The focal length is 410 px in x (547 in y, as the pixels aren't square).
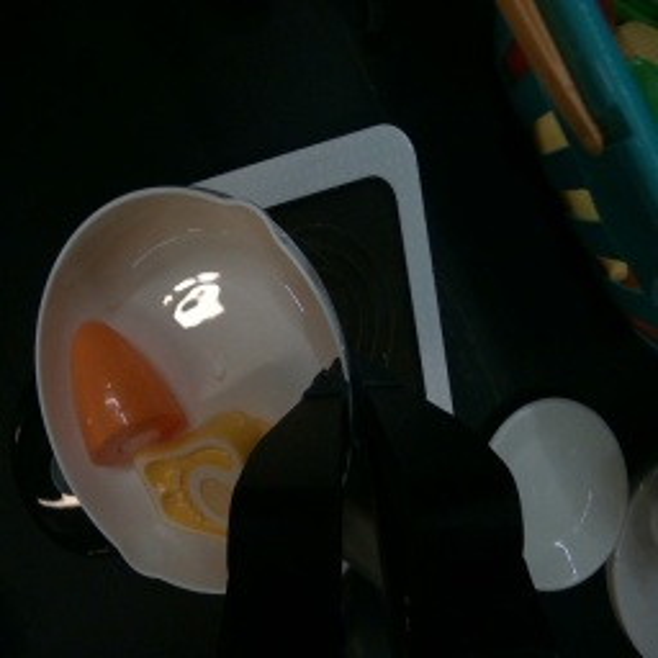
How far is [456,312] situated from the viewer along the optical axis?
0.871ft

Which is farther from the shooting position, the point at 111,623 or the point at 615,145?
the point at 111,623

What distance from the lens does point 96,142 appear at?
0.27 m

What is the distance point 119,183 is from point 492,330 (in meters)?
0.26

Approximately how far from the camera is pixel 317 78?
0.26 meters

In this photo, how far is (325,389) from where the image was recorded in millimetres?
114

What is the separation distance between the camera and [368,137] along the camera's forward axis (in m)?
0.23

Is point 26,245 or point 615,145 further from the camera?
point 26,245

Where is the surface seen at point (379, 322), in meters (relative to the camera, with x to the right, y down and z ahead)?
(0.028, -0.002, 0.238)

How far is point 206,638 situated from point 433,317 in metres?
0.23

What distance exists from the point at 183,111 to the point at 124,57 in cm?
4.8

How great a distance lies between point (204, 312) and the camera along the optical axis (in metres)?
0.15

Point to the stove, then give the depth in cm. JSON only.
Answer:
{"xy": [361, 245], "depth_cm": 23.7}

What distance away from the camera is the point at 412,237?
0.760ft

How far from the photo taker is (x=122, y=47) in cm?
26.4

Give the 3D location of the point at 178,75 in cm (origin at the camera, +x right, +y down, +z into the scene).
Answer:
(-10.0, -12.4, 26.4)

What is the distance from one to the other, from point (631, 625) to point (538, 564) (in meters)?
0.07
